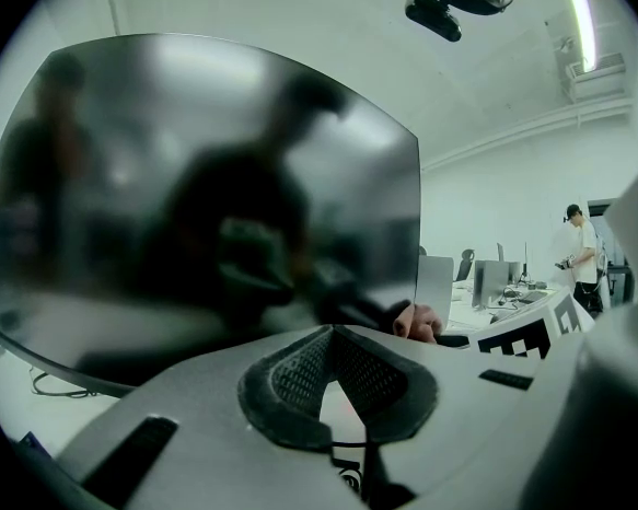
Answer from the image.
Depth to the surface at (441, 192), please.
2.537 m

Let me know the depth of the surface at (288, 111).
0.129 m

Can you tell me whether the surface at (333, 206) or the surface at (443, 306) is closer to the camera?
the surface at (333, 206)

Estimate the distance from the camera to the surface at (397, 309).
0.220 m

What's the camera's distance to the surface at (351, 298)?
0.183 m

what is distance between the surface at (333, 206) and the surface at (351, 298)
0.104 m

